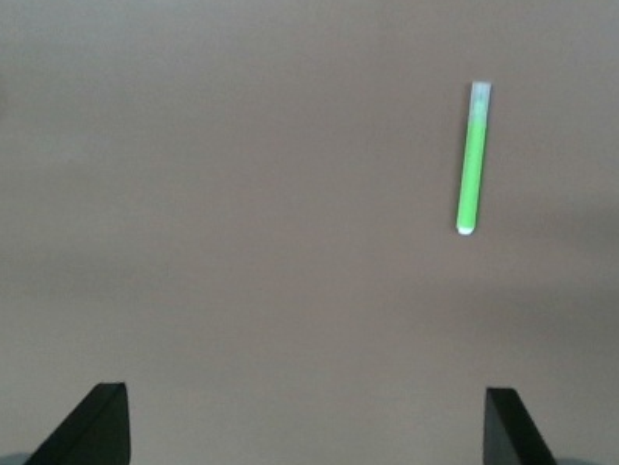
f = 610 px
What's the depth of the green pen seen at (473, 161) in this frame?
around 51.2 cm
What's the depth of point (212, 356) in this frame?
around 60.8 cm
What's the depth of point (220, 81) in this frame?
around 52.9 cm
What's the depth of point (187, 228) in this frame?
around 57.3 cm
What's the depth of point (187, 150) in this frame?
around 55.1 cm
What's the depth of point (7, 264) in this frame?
around 60.9 cm
